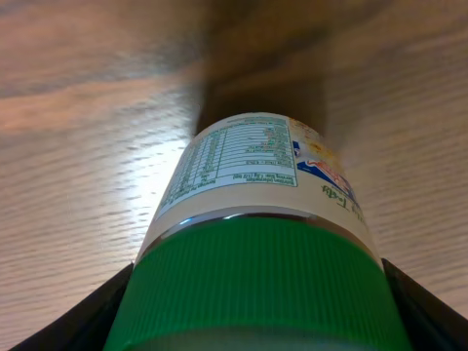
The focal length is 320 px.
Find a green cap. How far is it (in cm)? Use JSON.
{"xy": [251, 272], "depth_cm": 5.7}
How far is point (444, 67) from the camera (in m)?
0.131
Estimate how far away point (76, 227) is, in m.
0.161
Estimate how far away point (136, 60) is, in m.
0.126
